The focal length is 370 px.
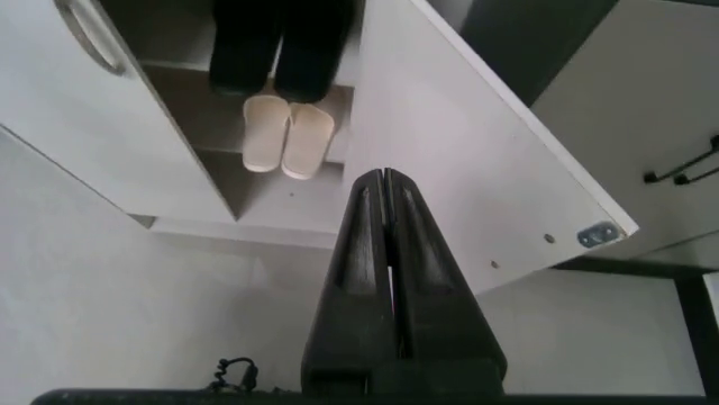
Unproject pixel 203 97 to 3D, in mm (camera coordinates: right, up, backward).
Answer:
(-299, 204, -723)

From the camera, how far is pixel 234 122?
27.66 inches

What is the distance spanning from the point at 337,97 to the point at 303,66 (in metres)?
0.197

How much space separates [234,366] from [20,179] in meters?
0.775

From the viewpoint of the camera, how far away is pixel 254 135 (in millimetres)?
672

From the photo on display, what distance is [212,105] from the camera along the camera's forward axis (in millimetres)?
719

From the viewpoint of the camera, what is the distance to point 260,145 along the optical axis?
26.29 inches

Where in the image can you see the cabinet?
(124, 152)

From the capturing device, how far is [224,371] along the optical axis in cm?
93.9

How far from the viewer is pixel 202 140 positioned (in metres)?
0.689

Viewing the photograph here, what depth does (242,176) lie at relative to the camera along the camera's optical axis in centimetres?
90.9

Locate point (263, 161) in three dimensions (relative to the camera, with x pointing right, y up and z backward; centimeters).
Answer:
(-16.5, 7.0, -66.1)

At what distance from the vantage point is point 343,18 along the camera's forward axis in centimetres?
49.2

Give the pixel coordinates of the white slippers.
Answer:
[285,133]

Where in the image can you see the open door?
(472, 169)
